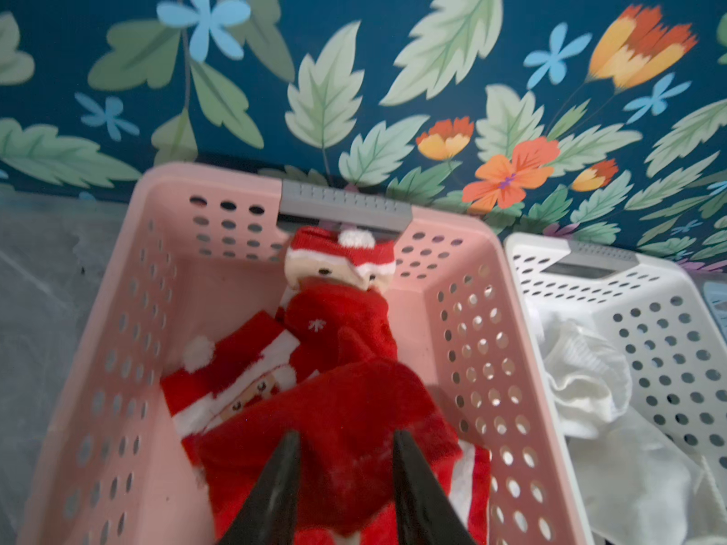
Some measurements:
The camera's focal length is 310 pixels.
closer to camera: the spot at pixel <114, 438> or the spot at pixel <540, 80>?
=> That would be the spot at pixel <114, 438>.
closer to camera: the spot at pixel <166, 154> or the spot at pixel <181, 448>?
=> That would be the spot at pixel <181, 448>.
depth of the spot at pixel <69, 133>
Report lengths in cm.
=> It's about 17.6 centimetres away.
